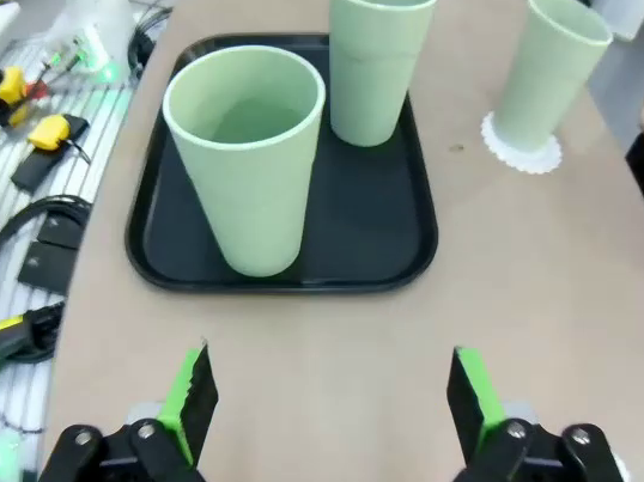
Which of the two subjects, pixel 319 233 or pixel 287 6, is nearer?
pixel 319 233

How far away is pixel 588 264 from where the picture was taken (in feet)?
1.17

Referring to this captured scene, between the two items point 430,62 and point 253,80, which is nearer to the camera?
point 253,80

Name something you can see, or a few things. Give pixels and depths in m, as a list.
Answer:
- tray cups [250, 157]: 0.202 m

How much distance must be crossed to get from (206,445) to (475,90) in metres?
0.47

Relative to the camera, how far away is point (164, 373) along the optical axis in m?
0.29

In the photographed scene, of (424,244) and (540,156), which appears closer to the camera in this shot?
(424,244)

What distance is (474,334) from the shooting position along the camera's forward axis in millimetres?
321

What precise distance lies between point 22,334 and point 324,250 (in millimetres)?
359

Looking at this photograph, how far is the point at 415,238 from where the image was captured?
1.188 feet

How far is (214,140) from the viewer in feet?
0.93

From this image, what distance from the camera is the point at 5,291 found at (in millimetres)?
470

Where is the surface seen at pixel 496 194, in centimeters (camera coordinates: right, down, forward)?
(16.9, -4.5, 39.4)

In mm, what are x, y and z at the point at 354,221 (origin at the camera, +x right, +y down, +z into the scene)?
(28, -16, 367)

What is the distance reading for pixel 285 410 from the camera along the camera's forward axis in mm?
287

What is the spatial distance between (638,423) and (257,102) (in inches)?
15.81

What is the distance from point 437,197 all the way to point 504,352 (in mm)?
153

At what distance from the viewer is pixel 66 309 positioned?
314 millimetres
